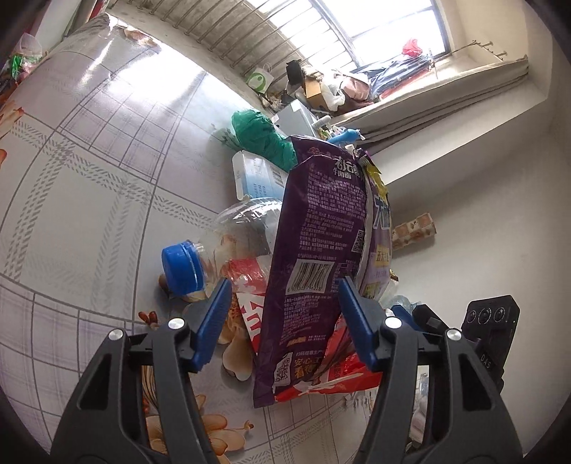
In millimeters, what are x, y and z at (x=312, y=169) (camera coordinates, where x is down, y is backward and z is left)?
(-36, -132, -16)

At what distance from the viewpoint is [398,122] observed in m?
1.334

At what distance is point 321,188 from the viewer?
0.133m

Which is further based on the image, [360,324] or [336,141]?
[336,141]

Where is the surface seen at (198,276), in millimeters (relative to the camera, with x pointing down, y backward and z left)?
(28, -114, 49)

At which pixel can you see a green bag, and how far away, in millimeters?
[263,139], 230 millimeters

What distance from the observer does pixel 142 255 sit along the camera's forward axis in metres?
0.117

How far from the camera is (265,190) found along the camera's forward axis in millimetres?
211

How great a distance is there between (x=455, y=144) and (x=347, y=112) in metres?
0.855

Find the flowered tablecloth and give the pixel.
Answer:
(89, 200)

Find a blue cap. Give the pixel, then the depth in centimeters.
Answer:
[181,268], 10.7 centimeters

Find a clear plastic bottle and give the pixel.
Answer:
(235, 246)

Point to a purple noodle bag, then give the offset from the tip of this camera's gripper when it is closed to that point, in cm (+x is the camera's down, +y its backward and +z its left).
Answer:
(317,250), offset (-2.0, -0.6, -1.9)

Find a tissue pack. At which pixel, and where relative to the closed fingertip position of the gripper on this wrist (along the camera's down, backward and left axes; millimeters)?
[256,175], offset (-86, -82, 30)

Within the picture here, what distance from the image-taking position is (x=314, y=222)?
0.432 ft

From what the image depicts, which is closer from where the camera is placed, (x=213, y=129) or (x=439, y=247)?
(x=213, y=129)

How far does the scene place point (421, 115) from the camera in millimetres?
1240

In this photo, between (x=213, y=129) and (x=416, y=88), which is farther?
(x=416, y=88)

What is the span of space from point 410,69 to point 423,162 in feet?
3.404

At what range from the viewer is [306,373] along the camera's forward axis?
0.493 feet

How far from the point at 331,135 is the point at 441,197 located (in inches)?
50.02

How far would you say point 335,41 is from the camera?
156.4cm
